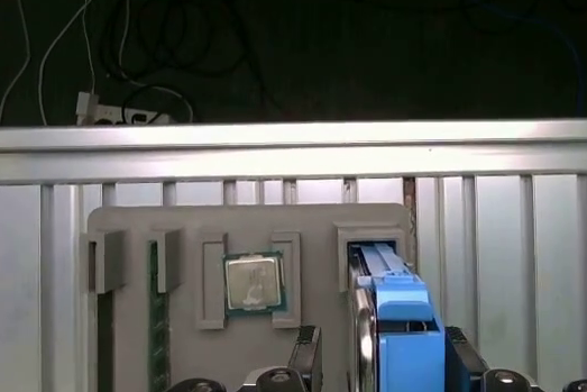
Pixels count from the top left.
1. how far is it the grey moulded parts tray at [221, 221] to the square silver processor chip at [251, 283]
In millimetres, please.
It comes to 44 millimetres.
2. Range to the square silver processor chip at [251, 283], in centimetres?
Looks like 27.2 centimetres.
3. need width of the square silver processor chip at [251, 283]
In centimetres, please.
Approximately 3.5 centimetres.
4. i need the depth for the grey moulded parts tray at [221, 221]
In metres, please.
The depth is 0.284 metres.
